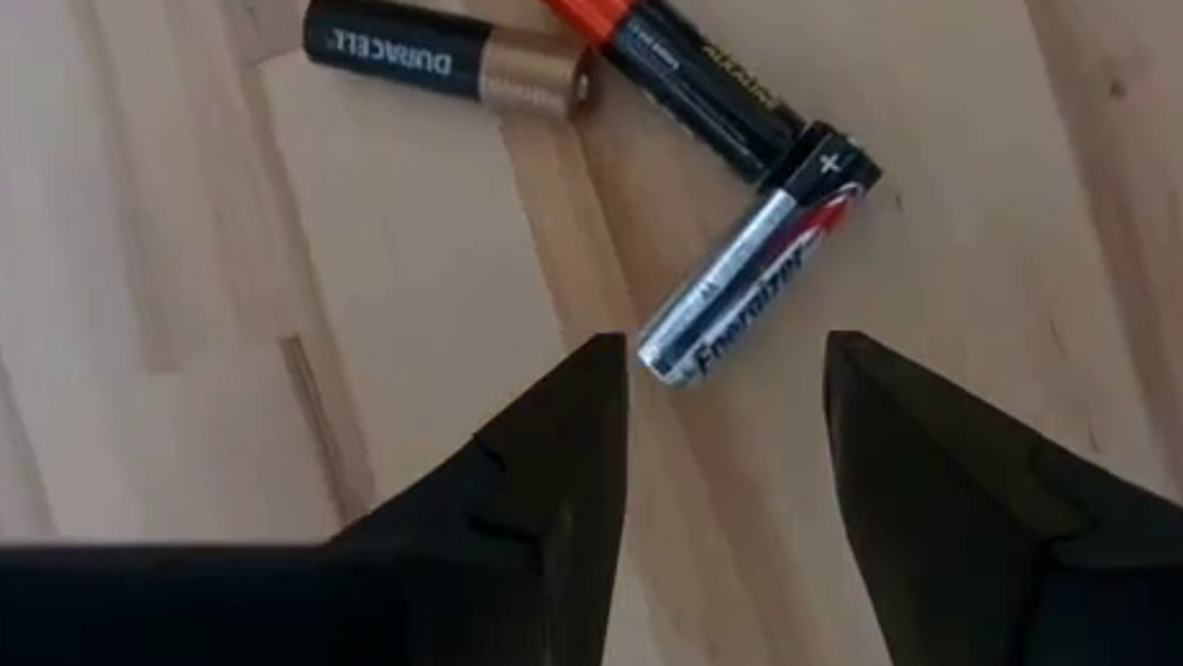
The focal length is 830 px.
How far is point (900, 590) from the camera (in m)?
0.081
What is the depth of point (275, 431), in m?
0.157
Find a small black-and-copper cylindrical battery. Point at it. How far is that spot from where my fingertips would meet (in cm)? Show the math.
Where the fingertips would meet: pixel (720, 370), depth: about 11.0 cm
Small black-and-copper cylindrical battery: pixel (459, 55), depth: about 13.6 cm
Forward = object depth - fingertip depth = 13.6 - 11.0 = 2.6 cm
Right of the fingertips: about -4.0 cm
Down from the fingertips: about -4.7 cm
Distance = sqrt(forward^2 + right^2 + down^2) = sqrt(2.6^2 + (-4.0)^2 + (-4.7)^2) = 6.7 cm
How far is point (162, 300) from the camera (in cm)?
15.9
